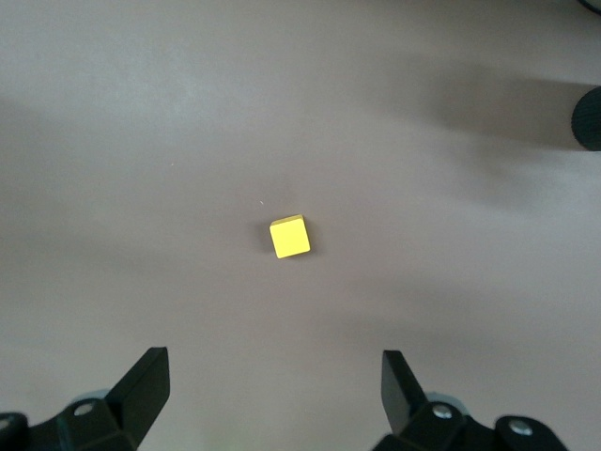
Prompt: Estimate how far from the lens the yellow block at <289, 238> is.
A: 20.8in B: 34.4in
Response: A: 20.8in

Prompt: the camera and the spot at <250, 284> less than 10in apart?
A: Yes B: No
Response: B: No

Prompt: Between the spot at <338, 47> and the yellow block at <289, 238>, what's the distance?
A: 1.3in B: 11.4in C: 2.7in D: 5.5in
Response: B: 11.4in

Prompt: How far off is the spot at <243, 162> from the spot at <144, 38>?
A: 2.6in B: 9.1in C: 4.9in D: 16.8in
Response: B: 9.1in

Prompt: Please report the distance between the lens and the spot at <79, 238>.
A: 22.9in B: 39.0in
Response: A: 22.9in

